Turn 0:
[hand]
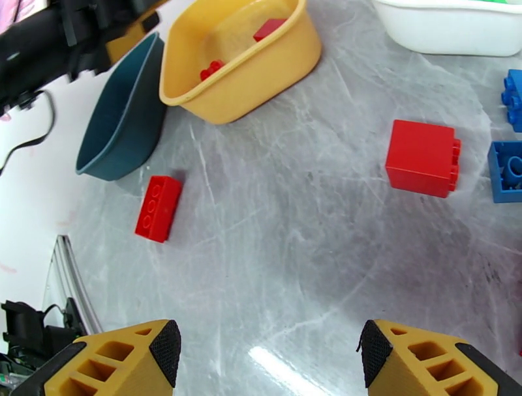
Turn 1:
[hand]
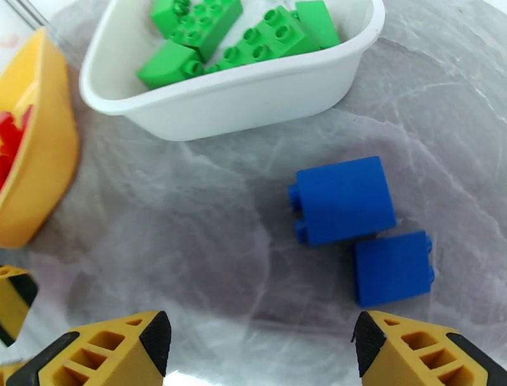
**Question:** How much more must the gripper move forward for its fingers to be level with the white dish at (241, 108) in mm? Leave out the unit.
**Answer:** 67

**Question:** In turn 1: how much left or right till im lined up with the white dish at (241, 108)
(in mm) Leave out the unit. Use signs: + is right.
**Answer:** -11

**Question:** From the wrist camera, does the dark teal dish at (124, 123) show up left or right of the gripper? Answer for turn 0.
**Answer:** left

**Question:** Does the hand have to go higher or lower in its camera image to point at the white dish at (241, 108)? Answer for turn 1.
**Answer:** up

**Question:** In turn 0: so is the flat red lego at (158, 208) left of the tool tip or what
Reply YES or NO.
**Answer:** YES

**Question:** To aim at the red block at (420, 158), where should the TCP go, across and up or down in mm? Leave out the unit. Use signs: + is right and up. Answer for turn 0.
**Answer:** +79, +45

